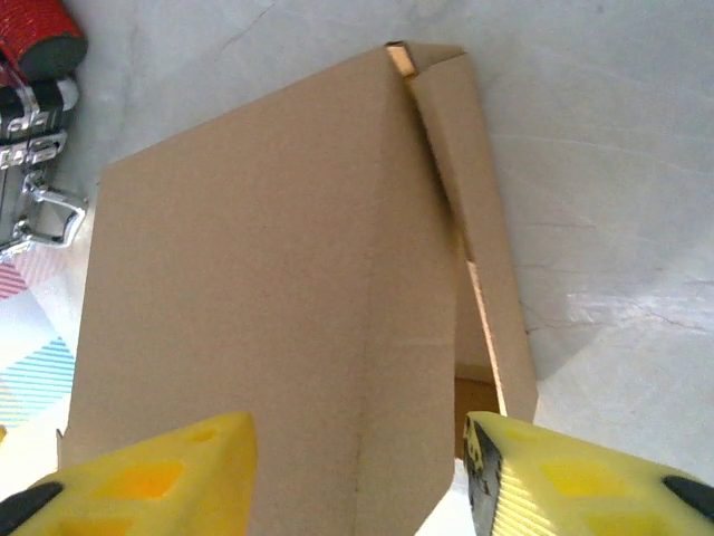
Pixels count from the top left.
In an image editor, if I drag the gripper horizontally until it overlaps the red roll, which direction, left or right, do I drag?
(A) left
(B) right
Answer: A
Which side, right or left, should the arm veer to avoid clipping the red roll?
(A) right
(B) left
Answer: A
